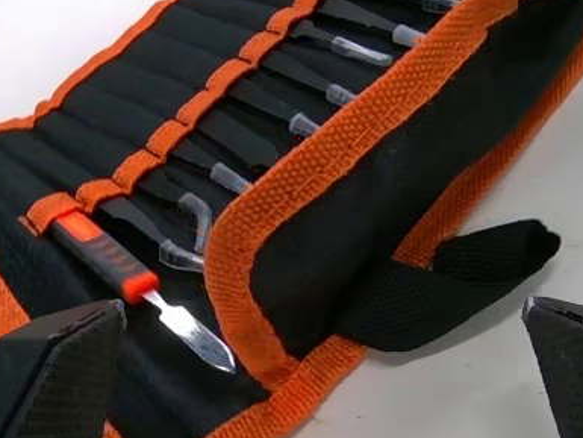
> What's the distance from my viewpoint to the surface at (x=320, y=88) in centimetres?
I'd say 18.4 centimeters.
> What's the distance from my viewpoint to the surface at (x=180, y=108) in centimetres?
I'd say 19.3 centimeters.
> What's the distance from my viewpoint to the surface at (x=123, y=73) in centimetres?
I'd say 21.7 centimeters.
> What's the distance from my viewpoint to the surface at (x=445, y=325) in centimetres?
I'd say 13.0 centimeters.
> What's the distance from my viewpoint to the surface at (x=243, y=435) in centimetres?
I'd say 12.4 centimeters.
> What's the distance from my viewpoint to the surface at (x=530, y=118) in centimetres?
I'd say 16.5 centimeters.
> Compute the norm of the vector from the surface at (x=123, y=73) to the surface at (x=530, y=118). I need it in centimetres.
approx 13.8 centimeters
